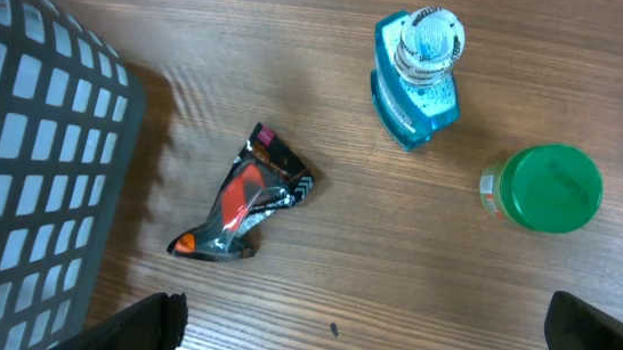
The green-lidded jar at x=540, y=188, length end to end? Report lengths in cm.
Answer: about 9.1 cm
